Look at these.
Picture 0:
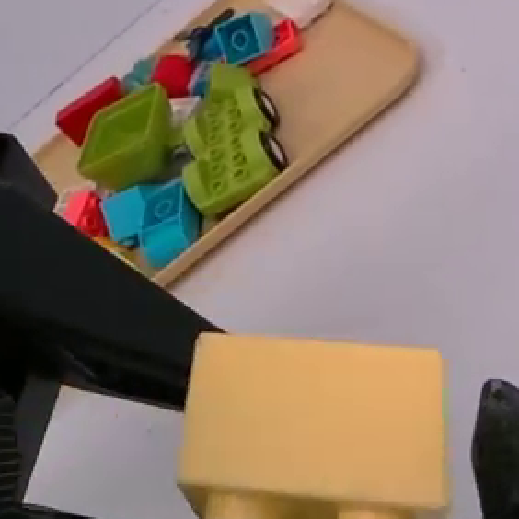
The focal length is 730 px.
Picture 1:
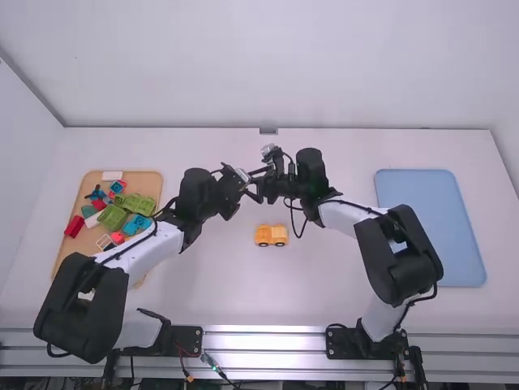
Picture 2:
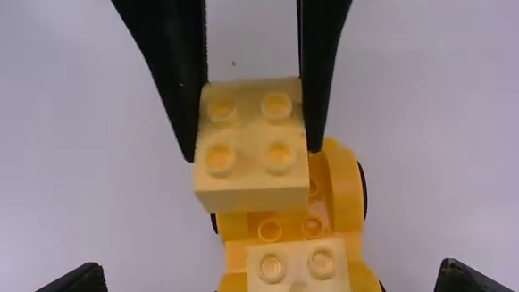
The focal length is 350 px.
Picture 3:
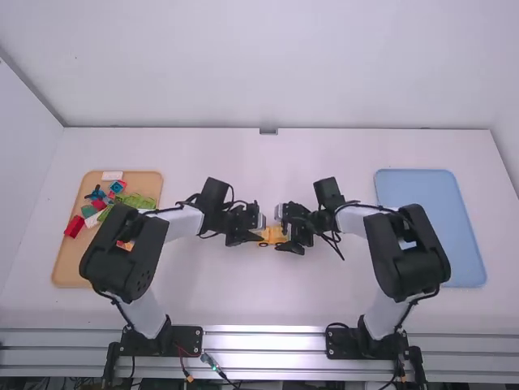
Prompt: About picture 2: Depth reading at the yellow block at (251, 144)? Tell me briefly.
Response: Relative to the camera, the yellow block at (251, 144) sits at a depth of 0.100 m.

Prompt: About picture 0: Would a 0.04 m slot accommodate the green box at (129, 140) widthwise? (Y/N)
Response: N.

